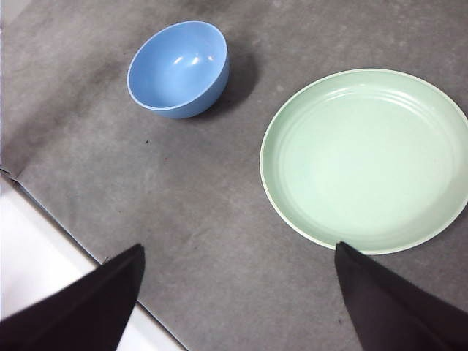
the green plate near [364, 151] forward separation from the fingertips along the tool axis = 228 mm.
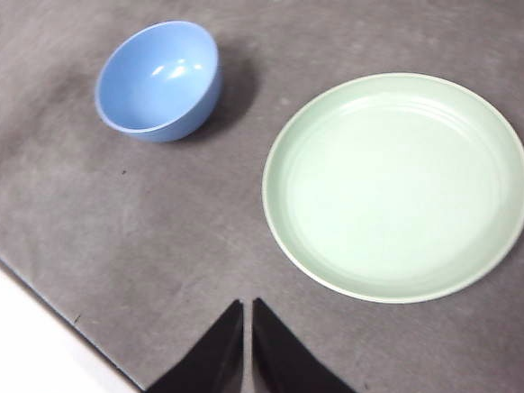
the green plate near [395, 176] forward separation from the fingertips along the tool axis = 230 mm.
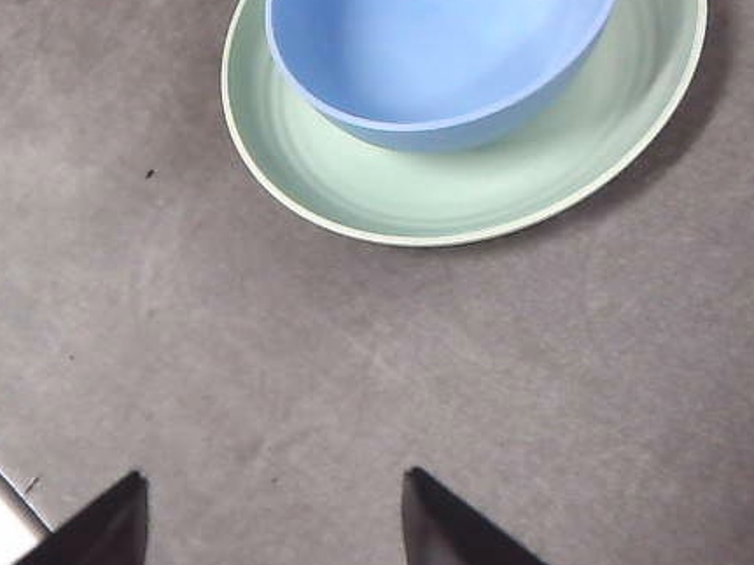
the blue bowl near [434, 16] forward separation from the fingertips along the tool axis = 281 mm.
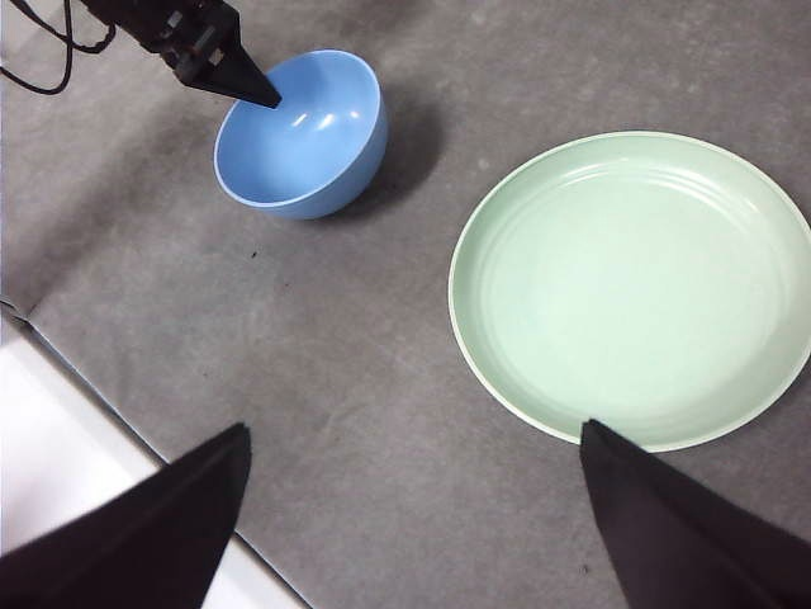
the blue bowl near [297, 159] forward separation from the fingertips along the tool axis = 369 mm.
